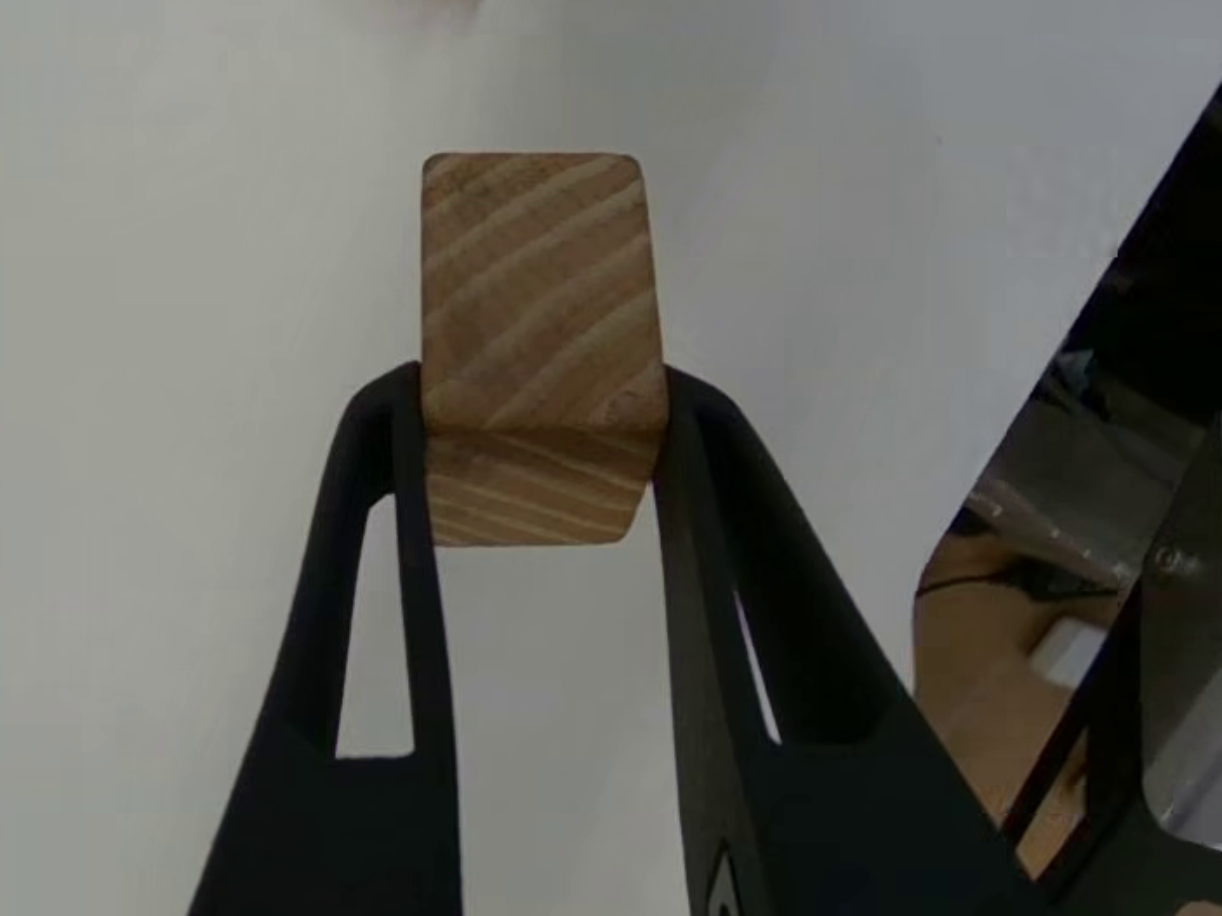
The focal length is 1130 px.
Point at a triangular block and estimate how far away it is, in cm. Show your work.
Pixel: (534, 343)
Endpoints: (421, 350), (661, 350)
Size in the image = 661 − 421 = 240 px
True size ≈ 2.6 cm
Distance = focal length × true size / size in the image = 1130 × 2.6 / 240 = 12.2 cm
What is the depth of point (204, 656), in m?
0.352
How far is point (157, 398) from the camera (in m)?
0.316
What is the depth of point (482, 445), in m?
0.123
